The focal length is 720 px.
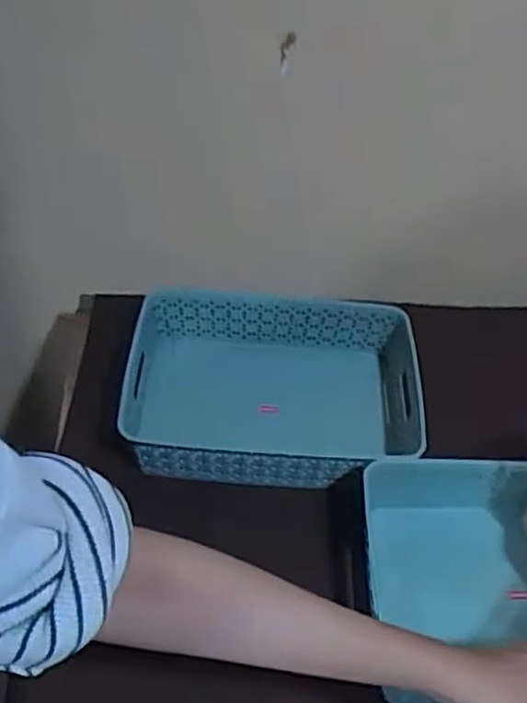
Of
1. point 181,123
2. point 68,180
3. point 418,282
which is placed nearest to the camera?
point 181,123

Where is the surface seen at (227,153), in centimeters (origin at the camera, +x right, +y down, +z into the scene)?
(-4.3, -23.7, 87.6)

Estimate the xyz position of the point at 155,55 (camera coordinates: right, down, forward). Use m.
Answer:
(-0.102, -0.279, 0.695)

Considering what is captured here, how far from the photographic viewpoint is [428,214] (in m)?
0.943

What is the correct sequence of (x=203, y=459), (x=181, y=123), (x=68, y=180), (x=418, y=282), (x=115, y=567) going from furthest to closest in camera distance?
1. (x=418, y=282)
2. (x=68, y=180)
3. (x=181, y=123)
4. (x=203, y=459)
5. (x=115, y=567)

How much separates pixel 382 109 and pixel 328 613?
1.704 feet

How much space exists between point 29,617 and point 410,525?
49.5 cm

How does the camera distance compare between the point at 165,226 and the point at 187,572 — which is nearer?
the point at 187,572

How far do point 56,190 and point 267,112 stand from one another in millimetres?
345

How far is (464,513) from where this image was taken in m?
0.761

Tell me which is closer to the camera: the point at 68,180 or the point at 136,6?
the point at 136,6

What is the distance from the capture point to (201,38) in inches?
25.46

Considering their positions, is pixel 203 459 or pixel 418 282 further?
pixel 418 282

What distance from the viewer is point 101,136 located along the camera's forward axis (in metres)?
0.873

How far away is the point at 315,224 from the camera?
99.4 centimetres

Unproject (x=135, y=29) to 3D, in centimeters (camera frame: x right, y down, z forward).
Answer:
(-11.6, -29.2, 67.0)

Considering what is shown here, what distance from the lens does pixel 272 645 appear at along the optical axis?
0.440 meters

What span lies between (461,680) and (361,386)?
0.437 m

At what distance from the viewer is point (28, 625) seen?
0.341 meters

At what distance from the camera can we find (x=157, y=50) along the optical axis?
686 millimetres

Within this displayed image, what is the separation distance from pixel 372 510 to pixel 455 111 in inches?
16.43

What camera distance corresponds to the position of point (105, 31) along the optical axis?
698 mm

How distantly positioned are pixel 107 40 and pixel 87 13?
34 millimetres
